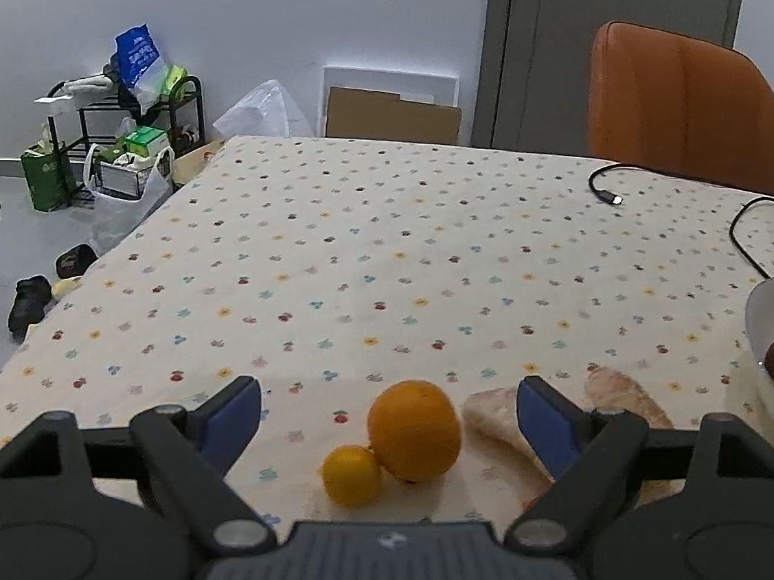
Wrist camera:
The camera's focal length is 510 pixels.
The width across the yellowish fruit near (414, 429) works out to 3.7 cm.
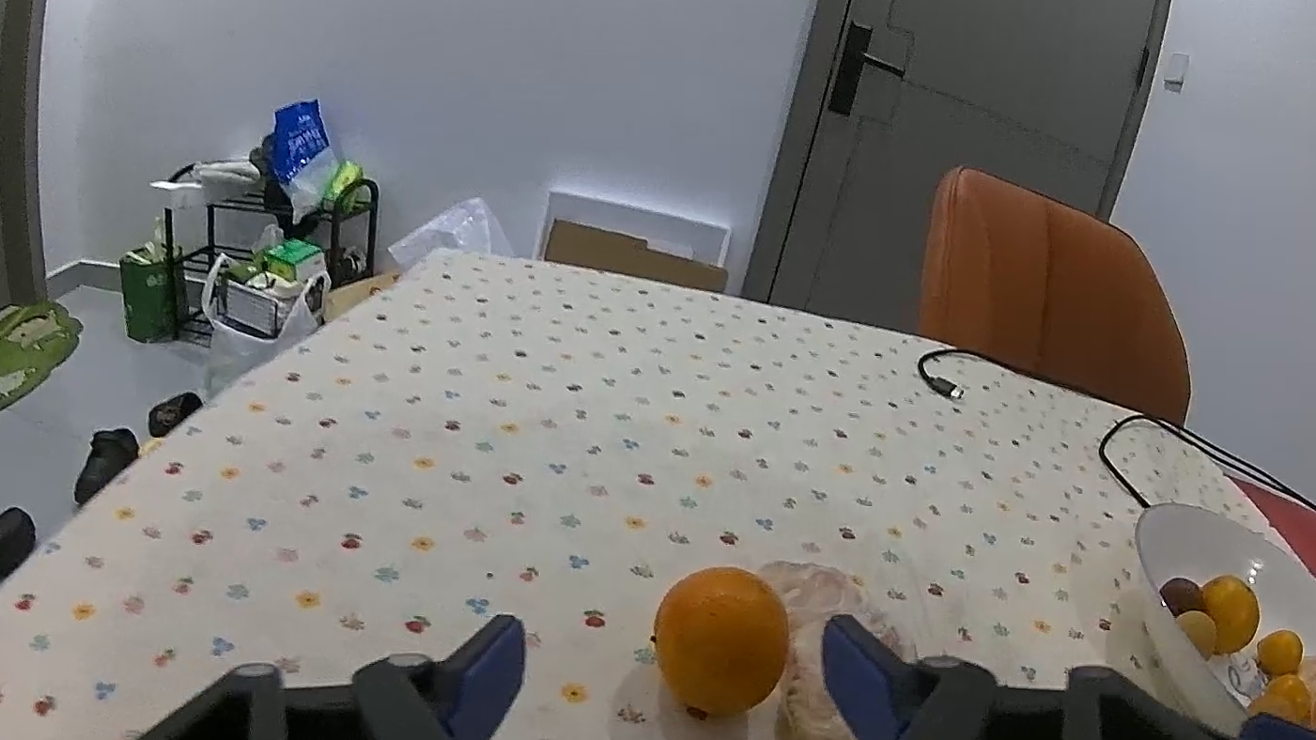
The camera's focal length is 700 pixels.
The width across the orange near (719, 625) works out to 3.8 cm.
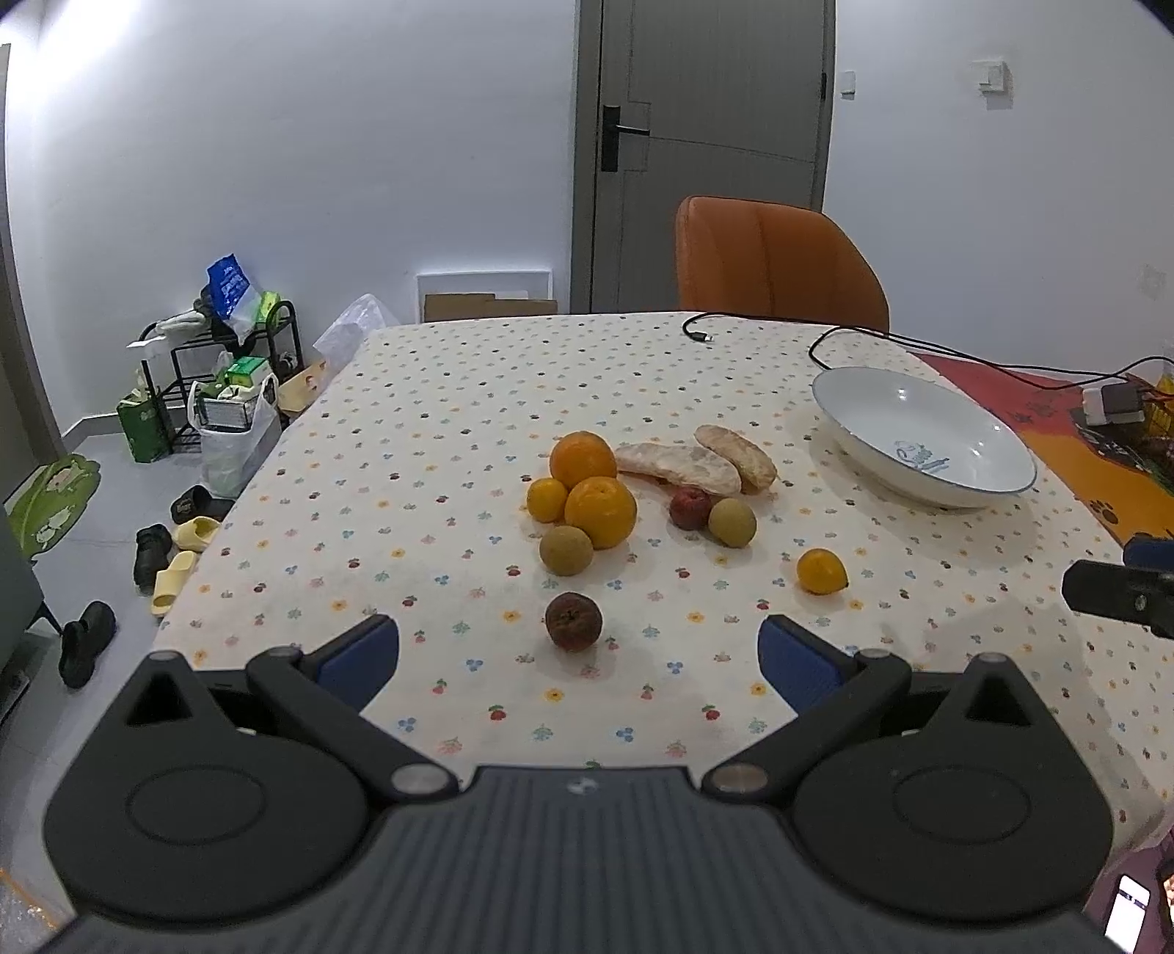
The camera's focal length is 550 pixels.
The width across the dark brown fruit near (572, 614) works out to 2.7 cm.
